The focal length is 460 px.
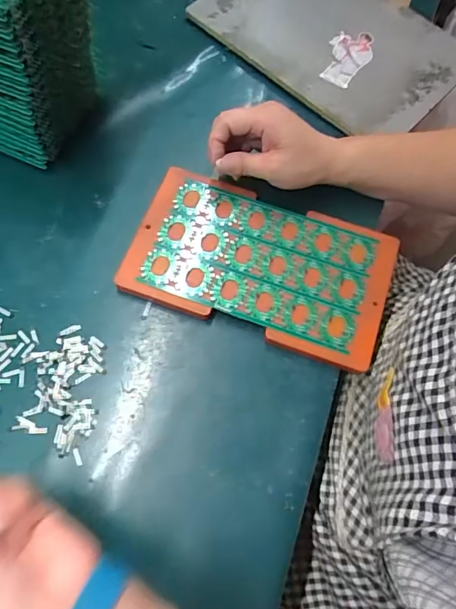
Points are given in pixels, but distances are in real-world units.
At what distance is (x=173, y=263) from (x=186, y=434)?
0.502 feet

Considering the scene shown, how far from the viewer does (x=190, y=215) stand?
1.472 feet

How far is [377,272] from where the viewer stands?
16.98 inches

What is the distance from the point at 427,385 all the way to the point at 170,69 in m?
0.459

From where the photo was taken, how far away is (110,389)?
1.322 feet

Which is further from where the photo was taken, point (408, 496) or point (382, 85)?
point (382, 85)

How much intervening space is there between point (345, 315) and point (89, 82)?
0.349 metres

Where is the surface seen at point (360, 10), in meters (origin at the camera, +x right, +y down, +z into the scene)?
(0.161, -0.355, 0.562)

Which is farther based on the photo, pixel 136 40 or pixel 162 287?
pixel 136 40

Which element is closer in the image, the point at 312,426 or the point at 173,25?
the point at 312,426

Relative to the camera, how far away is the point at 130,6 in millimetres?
559

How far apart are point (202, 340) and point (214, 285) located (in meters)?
0.051

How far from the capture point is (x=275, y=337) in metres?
0.409

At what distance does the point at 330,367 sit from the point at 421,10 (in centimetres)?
46.8

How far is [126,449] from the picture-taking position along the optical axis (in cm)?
38.4

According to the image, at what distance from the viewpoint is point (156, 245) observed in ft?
1.420

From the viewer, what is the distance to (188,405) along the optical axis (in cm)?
39.7

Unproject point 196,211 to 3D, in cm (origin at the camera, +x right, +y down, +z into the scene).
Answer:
(-3.1, -9.1, 45.2)

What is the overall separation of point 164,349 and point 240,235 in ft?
0.423

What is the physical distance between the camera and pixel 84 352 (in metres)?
0.412

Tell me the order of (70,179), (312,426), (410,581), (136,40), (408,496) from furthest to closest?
(136,40), (70,179), (312,426), (408,496), (410,581)

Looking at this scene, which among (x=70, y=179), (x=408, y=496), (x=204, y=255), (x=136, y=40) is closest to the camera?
(x=408, y=496)

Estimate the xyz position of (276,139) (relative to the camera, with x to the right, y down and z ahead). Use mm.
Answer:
(42, -144, 406)
